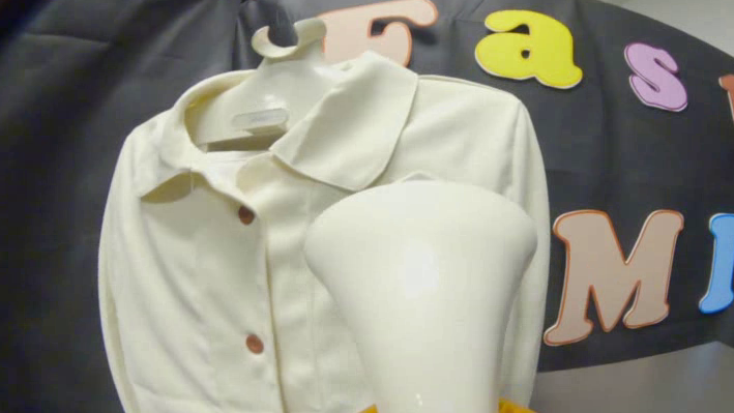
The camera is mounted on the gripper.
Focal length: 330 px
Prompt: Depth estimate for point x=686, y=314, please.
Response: I'd estimate 42.8 cm.

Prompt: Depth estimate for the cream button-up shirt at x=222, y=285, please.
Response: I'd estimate 21.6 cm.

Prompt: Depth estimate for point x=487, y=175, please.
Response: I'd estimate 21.3 cm.

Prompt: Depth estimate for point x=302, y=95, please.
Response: I'd estimate 24.5 cm.

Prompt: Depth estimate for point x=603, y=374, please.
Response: I'd estimate 32.3 cm.

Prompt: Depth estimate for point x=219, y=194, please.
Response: I'd estimate 22.6 cm.

